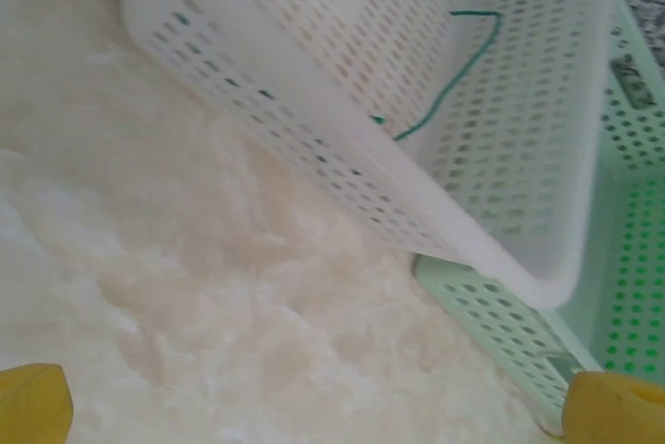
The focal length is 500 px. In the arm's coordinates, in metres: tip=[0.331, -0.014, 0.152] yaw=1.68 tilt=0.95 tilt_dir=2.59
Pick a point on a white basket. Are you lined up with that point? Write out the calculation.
White basket: pixel (300, 13)
Going straight down, the gripper lands at: (88, 361)
Error right in the picture ≈ 0.095 m
Error up in the picture ≈ 0.195 m
Picture right, in the arm's axes = (cos(yaw), sin(yaw)) = (cos(1.68), sin(1.68)) = (-0.109, 0.994)
Picture up, in the arm's axes = (-sin(yaw), cos(yaw)) = (-0.994, -0.109)
Move = error right × picture right + error up × picture up = 0.095 × (-0.109, 0.994) + 0.195 × (-0.994, -0.109) = (-0.204, 0.073) m
New position = tip + move = (0.331, -0.014) + (-0.204, 0.073) = (0.127, 0.059) m
Length of the move = √((-0.204)² + 0.073²) = 0.217 m
Lined up (within 0.02 m)? 0.217 ≥ 0.02, so no
